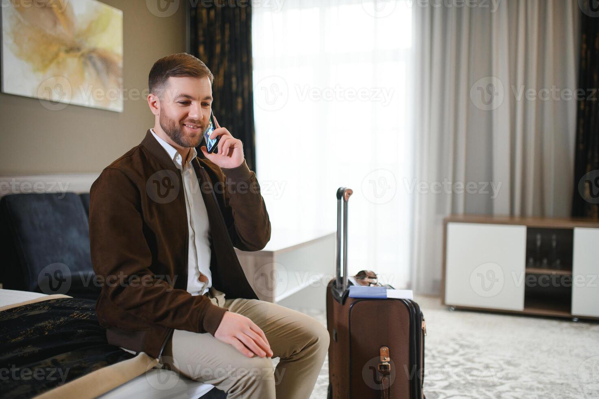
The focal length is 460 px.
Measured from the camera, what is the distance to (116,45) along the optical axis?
11.5 feet

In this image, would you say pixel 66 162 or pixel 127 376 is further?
pixel 66 162

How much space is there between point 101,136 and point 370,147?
7.13ft

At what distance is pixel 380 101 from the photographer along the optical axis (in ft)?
12.9

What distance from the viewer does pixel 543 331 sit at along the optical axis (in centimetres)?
294

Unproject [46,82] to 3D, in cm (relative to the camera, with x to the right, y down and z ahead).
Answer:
(-162, -75, 295)

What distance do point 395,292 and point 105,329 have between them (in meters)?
0.99

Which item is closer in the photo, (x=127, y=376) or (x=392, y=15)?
(x=127, y=376)

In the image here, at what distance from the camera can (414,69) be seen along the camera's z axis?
381 cm

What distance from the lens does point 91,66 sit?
3.28 metres

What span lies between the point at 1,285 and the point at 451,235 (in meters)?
2.85

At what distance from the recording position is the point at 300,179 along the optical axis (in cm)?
422

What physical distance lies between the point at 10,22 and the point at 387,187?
290 centimetres

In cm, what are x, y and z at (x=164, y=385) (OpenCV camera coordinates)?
(-35, 48, 119)

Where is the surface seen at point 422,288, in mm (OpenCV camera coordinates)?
(1033, 745, 3855)

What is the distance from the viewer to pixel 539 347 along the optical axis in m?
2.63

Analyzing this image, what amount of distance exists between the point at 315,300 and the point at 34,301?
1885 mm

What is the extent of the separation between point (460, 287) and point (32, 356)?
283 cm

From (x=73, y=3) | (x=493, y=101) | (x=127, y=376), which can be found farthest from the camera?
(x=493, y=101)

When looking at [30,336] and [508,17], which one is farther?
[508,17]

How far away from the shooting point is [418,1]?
3795 mm

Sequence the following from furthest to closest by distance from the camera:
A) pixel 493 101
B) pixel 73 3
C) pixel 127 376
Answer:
pixel 493 101
pixel 73 3
pixel 127 376

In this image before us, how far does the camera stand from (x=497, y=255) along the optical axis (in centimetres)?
322
